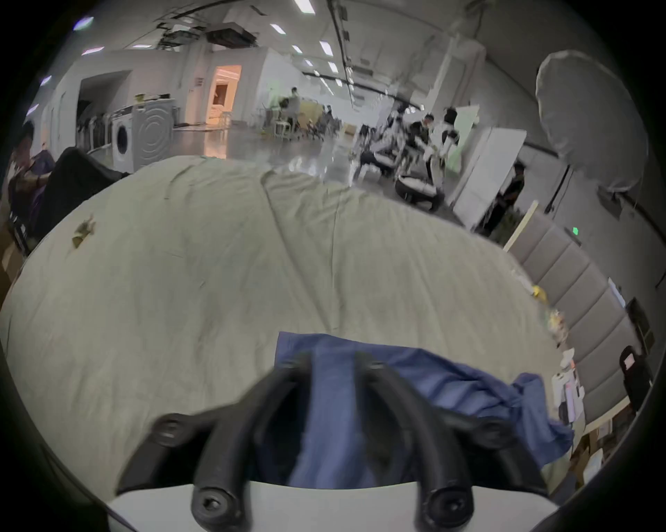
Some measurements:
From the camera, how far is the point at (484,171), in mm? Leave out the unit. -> 2189
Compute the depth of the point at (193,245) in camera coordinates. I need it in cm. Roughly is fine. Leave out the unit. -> 31
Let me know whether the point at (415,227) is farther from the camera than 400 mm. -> yep
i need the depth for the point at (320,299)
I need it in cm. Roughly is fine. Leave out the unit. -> 30
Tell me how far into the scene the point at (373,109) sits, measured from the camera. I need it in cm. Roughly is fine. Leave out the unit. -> 494
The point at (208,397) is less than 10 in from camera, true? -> yep
